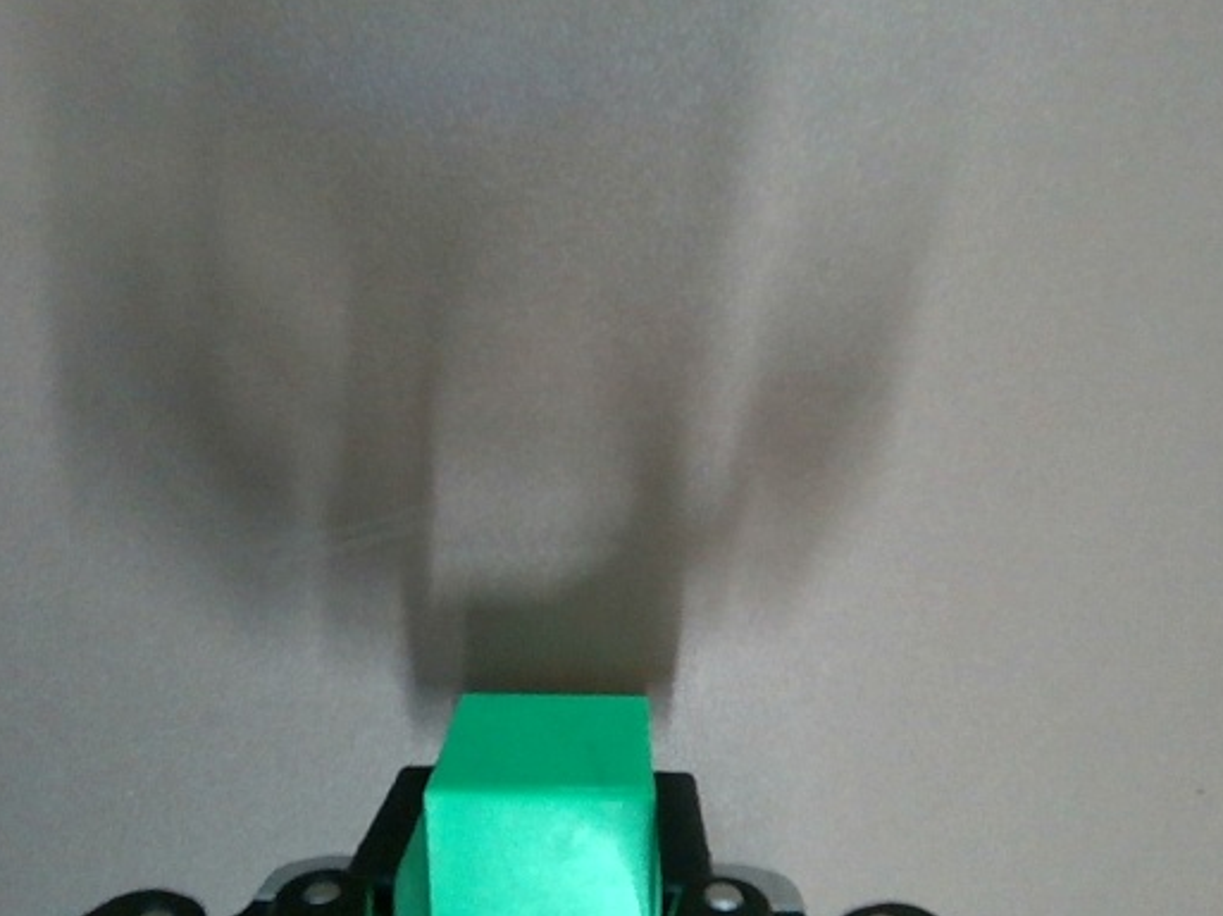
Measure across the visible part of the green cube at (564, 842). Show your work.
Real size ≈ 3.3 cm
Endpoints: (427, 842), (656, 842)
Size in the image = 656 - 427 = 229 px
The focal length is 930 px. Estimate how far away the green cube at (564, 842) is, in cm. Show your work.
Depth = focal length * real size / size in the image = 930 * 3.3 / 229 = 13.4 cm
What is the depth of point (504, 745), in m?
0.144
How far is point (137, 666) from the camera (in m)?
0.173
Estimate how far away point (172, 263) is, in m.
0.150
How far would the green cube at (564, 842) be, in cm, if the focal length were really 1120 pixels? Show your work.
Depth = focal length * real size / size in the image = 1120 * 3.3 / 229 = 16.1 cm
